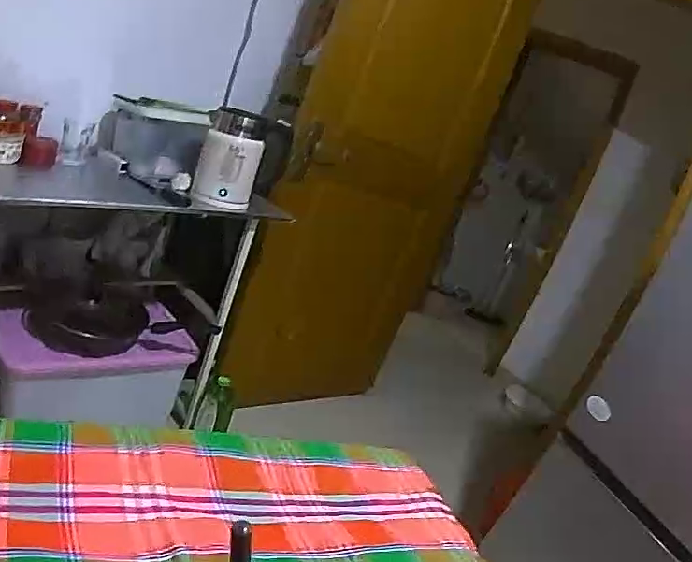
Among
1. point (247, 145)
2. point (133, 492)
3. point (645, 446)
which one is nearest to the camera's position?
point (133, 492)

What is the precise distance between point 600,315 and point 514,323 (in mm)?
541

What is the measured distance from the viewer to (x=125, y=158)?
145.8cm

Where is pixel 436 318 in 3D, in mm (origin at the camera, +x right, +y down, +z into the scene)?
(589, 227, 3752)

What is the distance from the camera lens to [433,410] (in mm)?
2495

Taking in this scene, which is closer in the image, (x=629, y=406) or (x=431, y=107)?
(x=629, y=406)

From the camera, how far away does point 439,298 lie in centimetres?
381.9

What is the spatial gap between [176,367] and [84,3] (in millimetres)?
1041

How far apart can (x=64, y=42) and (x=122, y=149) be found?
35.2 centimetres

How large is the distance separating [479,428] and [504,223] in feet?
6.435

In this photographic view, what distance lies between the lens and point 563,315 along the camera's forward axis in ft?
9.832

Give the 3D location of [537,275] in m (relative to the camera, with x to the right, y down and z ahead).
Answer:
(1.072, -0.082, 3.135)

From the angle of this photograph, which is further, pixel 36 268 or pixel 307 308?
pixel 307 308

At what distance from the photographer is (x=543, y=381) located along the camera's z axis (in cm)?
303.6

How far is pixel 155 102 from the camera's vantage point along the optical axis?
1.416 meters

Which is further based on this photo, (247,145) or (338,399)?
(338,399)

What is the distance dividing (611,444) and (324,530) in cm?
89.0

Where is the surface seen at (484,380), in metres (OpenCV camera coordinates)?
(0.787, 0.521, 3.153)

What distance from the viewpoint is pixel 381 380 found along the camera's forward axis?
256.4 cm

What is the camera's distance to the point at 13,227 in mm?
1344

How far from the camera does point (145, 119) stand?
138.5 cm

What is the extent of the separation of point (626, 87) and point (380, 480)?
2916 mm

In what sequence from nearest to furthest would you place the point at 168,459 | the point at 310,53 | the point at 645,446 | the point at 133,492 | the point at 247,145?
the point at 133,492 < the point at 168,459 < the point at 645,446 < the point at 247,145 < the point at 310,53
